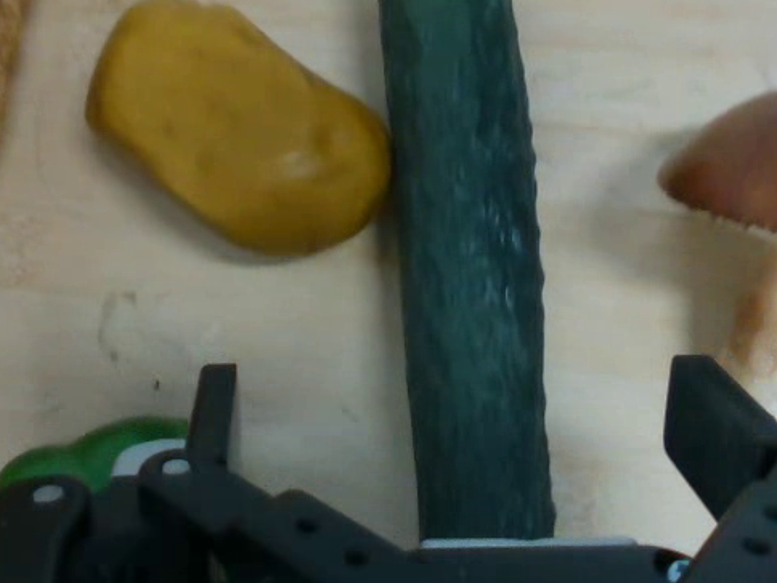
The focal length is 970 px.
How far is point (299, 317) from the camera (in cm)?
28.9
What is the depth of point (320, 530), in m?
0.113
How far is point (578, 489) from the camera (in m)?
0.267
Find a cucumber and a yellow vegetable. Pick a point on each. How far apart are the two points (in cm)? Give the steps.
Cucumber: at (448, 36), depth ≈ 24.9 cm
Yellow vegetable: at (275, 153), depth ≈ 24.5 cm
Gap in the image plane ≈ 5.4 cm
Depth gap = 24.9 - 24.5 = 0.4 cm
Total distance = √(gap in the image plane² + depth gap²) = √(5.4² + 0.4²) = 5.4 cm
